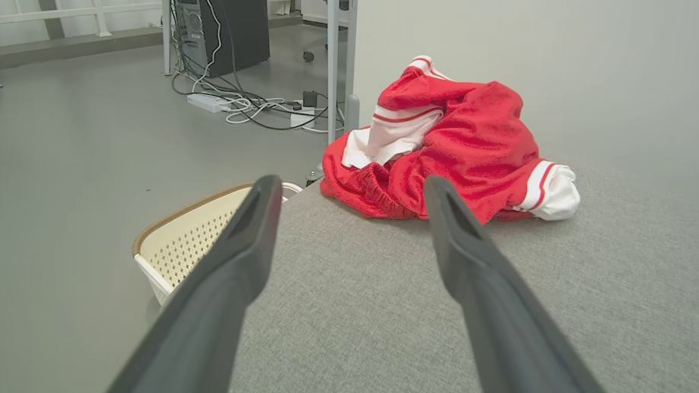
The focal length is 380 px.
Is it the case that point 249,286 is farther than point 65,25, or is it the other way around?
point 65,25

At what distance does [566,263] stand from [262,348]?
24.4 cm

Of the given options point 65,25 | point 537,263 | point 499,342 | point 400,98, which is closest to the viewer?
point 499,342

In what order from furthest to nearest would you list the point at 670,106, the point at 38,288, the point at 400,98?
the point at 38,288
the point at 670,106
the point at 400,98

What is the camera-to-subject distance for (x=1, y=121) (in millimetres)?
1555

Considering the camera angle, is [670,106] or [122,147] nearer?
[670,106]

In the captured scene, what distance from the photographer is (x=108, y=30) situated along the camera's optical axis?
2272mm

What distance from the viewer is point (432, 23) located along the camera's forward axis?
0.829 meters

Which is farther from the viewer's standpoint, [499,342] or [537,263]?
[537,263]

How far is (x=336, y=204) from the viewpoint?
0.383m

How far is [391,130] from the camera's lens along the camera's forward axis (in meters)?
0.363

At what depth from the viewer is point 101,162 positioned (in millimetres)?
1294

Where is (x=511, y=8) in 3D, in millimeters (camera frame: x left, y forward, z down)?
(-332, 716, -384)

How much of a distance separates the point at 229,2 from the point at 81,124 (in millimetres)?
849

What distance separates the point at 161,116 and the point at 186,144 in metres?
0.313

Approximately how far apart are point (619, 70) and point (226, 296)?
82.3cm

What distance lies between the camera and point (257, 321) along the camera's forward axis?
0.275 meters

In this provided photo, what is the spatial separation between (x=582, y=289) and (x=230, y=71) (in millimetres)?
1991

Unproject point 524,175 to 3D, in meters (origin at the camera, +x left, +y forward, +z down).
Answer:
(-0.160, 0.333, -0.020)

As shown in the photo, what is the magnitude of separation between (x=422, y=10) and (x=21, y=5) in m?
2.389

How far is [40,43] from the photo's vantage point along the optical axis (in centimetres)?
209.0

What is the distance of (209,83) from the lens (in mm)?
1859

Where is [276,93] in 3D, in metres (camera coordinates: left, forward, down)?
(0.346, 1.748, -0.489)
